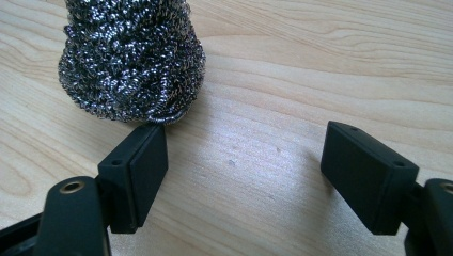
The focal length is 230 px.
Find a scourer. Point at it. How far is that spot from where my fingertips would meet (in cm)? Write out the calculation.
Where the fingertips would meet: pixel (244, 141), depth ≈ 11.2 cm
Scourer: pixel (130, 66), depth ≈ 7.8 cm
Forward = object depth − fingertip depth = 7.8 − 11.2 = -3.4 cm
Right of the fingertips ≈ -4.1 cm
Down from the fingertips ≈ -2.7 cm
Distance = √(forward² + right² + down²) = √((-3.4)² + (-4.1)² + (-2.7)²) = 6.0 cm
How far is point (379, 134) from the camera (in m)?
0.118
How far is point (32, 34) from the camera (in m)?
0.146
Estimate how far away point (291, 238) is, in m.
0.094
